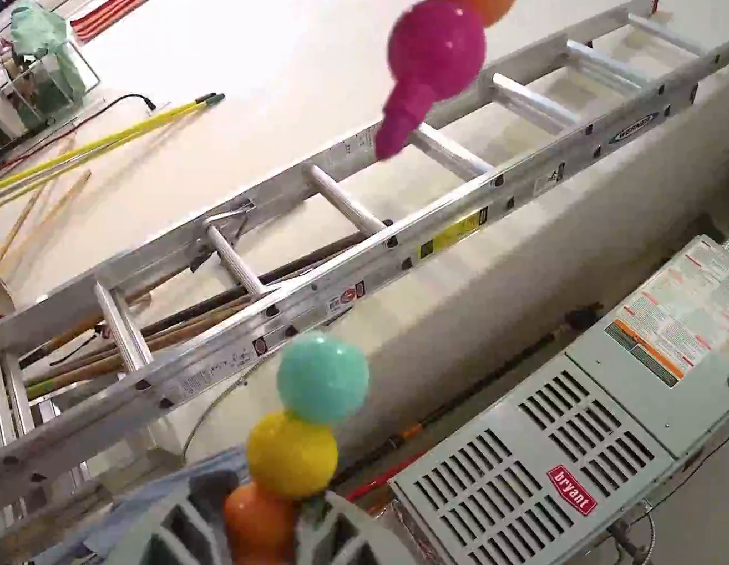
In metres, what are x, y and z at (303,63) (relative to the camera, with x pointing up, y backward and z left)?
(0.892, -2.220, 0.231)

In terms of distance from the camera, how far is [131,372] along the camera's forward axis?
1.016 meters

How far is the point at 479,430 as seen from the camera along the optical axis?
125.7cm

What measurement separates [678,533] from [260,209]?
1.637 metres

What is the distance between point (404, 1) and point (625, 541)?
2091mm

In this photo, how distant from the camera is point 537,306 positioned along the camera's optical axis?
1829 mm

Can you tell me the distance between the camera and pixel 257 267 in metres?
1.646

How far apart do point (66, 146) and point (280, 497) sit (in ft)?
8.683

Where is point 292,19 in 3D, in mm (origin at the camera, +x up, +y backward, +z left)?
(1188, -2445, 301)

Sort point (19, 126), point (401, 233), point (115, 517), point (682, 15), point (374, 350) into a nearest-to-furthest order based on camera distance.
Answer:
point (115, 517) < point (401, 233) < point (374, 350) < point (682, 15) < point (19, 126)

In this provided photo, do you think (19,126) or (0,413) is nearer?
(0,413)

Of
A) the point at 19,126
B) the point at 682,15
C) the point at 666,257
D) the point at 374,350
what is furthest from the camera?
the point at 19,126

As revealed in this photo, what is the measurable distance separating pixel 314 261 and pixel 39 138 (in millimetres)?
1807

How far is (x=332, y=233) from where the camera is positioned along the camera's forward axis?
1.637 meters

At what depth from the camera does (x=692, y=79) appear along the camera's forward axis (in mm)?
1578

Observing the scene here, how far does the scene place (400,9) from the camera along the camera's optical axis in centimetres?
226.0

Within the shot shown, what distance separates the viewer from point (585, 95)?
5.653 feet

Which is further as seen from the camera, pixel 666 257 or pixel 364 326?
pixel 666 257

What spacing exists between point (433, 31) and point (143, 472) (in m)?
1.395

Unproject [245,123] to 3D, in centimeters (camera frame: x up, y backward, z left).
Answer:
(62.7, -209.6, 44.5)

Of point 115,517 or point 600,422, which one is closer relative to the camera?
point 115,517

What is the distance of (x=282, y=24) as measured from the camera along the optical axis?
245.3 cm

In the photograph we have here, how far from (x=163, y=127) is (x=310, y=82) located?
2.148ft
